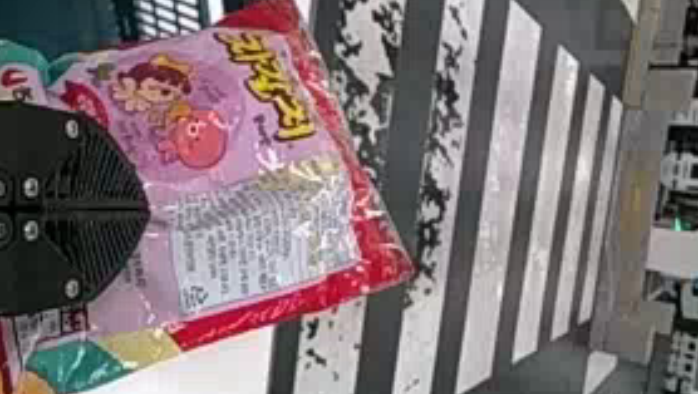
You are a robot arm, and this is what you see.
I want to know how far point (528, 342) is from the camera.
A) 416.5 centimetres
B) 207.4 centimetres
A

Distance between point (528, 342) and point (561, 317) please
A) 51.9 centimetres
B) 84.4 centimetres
B

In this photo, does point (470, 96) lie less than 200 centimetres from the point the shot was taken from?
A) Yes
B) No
B

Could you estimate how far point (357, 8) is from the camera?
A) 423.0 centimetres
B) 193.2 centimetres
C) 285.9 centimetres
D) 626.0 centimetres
B

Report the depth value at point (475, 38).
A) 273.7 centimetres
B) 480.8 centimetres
A

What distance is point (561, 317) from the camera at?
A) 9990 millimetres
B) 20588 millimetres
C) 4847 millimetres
C

